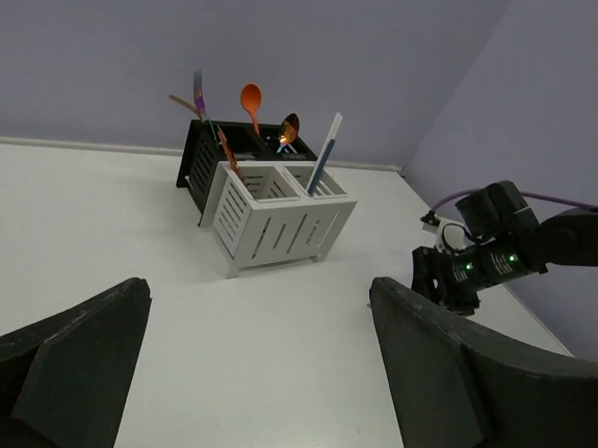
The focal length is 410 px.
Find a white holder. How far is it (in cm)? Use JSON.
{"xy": [264, 217], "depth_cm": 53.0}
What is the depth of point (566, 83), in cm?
77.8
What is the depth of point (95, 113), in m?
0.701
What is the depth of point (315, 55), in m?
0.786
